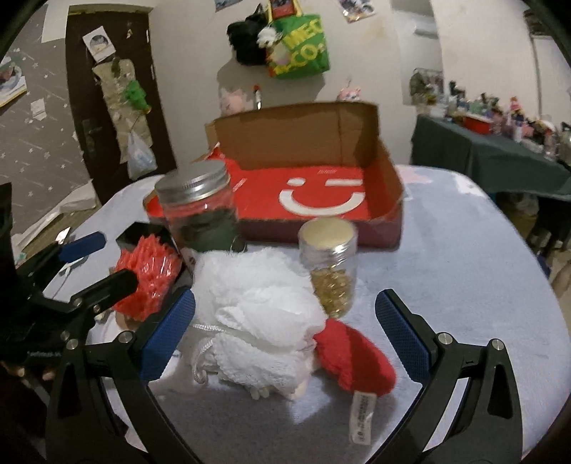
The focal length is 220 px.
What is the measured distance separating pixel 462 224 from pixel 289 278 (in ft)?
0.897

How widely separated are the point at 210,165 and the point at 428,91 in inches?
56.98

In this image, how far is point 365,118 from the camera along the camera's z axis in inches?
14.31

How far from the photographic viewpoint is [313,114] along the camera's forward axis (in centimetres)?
39.1

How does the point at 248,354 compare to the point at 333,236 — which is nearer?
the point at 248,354

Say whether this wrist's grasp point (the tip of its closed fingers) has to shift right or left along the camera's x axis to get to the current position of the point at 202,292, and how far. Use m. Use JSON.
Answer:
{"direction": "left", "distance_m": 0.047}

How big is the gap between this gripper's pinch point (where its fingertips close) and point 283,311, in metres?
0.027

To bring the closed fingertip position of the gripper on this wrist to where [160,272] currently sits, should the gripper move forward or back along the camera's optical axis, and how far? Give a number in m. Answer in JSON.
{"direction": "forward", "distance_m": 0.025}

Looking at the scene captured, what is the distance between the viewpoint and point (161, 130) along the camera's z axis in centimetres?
145.7

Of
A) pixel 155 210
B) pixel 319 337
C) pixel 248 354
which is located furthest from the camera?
pixel 155 210

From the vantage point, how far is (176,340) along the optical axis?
0.266 feet

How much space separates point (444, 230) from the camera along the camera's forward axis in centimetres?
23.2

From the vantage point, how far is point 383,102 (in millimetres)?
1072

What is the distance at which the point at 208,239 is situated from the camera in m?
0.149

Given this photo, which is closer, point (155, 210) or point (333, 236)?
point (333, 236)

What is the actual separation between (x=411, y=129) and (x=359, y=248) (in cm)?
130.1

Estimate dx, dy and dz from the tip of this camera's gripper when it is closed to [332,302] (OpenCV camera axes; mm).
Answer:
(37, 21, 31)

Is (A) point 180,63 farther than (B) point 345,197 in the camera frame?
Yes

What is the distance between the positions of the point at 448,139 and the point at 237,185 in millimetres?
892

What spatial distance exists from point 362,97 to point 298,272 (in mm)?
1340

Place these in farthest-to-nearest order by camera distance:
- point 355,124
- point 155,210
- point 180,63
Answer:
point 180,63
point 355,124
point 155,210

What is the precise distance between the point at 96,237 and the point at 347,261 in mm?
239

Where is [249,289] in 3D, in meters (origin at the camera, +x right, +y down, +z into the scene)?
(-0.017, 0.031, 0.106)

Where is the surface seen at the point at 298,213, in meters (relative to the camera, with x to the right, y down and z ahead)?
(0.020, -0.019, 0.305)

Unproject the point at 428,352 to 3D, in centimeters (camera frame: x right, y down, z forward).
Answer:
(5.1, 4.4, 5.6)

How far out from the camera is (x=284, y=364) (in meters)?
0.097

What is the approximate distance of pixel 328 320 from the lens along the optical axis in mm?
142
